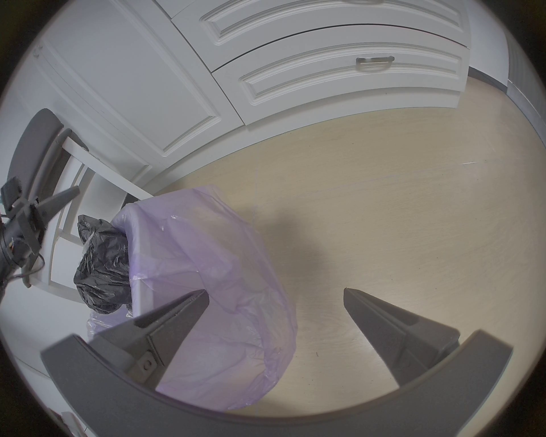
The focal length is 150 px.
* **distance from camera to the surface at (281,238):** 12.0 in
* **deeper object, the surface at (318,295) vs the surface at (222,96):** the surface at (222,96)
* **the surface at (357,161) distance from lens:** 12.0 in
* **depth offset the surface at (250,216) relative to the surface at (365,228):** 4.6 in
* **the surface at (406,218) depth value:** 8.5 in
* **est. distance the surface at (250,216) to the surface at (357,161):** 11.4 in
